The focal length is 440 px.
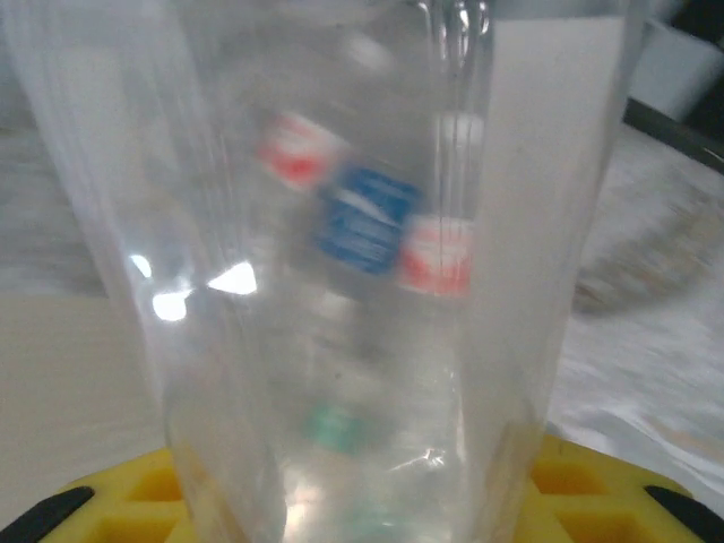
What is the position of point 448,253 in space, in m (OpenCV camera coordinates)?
(0.055, -0.012, 0.285)

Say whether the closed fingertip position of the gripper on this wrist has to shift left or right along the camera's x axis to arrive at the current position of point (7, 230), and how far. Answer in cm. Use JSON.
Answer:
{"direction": "left", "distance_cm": 51.5}

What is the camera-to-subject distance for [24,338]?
202 millimetres

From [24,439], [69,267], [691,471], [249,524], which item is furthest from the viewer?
[69,267]

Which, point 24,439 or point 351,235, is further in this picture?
point 351,235

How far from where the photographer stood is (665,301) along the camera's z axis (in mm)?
274

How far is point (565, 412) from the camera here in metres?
0.29

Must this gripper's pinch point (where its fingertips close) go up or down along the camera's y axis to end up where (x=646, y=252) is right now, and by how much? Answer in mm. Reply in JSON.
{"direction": "up", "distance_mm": 48}

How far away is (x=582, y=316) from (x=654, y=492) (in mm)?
257

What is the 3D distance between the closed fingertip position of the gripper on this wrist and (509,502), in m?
0.04

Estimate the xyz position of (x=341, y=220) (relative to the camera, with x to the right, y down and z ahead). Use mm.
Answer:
(-16, -36, 310)

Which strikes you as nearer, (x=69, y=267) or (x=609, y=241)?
(x=609, y=241)

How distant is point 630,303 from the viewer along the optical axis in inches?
11.11

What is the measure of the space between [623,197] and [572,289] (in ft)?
0.22

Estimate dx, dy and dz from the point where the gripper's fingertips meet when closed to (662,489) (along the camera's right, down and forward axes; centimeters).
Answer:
(4.1, -0.5, -3.2)

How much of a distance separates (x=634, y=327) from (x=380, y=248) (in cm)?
17.1

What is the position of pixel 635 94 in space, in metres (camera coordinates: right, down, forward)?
(0.157, -0.102, 0.252)

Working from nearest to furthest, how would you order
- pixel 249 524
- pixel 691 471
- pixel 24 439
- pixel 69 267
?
1. pixel 249 524
2. pixel 24 439
3. pixel 691 471
4. pixel 69 267

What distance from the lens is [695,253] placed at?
0.27 meters

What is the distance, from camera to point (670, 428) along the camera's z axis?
26.9 cm

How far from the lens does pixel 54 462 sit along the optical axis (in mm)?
189

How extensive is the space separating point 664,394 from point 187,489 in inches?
11.67

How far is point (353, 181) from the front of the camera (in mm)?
307

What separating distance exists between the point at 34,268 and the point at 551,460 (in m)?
0.71

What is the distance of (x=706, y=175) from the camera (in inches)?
10.54

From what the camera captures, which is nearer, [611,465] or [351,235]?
[611,465]

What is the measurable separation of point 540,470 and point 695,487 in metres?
0.27
